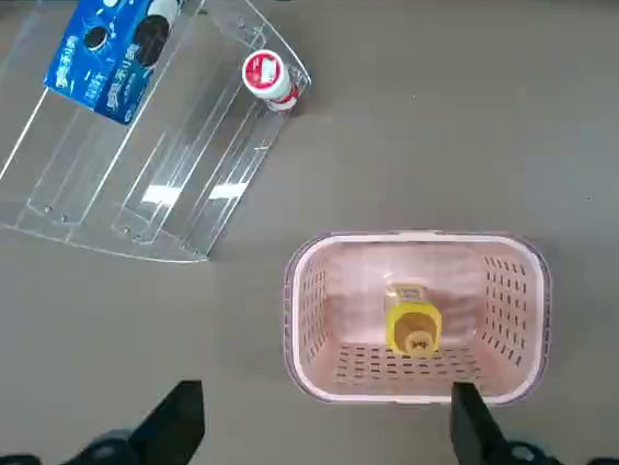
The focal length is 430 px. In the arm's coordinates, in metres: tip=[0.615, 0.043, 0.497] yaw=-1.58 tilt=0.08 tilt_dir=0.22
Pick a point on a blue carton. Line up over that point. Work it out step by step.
Blue carton: at (114, 42)
Going straight down, the gripper lands at: (358, 269)
Gap right in the image ≈ -0.219 m
Gap up in the image ≈ 0.233 m
Image right, in the arm's axes = (cos(yaw), sin(yaw)) = (cos(-1.58), sin(-1.58)) = (-0.009, -1.000)
Image up, in the arm's axes = (-sin(yaw), cos(yaw)) = (1.000, -0.009)
Move = gap right · image right + gap up · image up = -0.219 · (-0.009, -1.000) + 0.233 · (1.000, -0.009) = (0.235, 0.217) m
New position = tip + move = (0.615, 0.043) + (0.235, 0.217) = (0.850, 0.260) m
Length of the move = √(0.235² + 0.217²) = 0.320 m
Lined up before moving (within 0.02 m)? 0.320 ≥ 0.02, so no
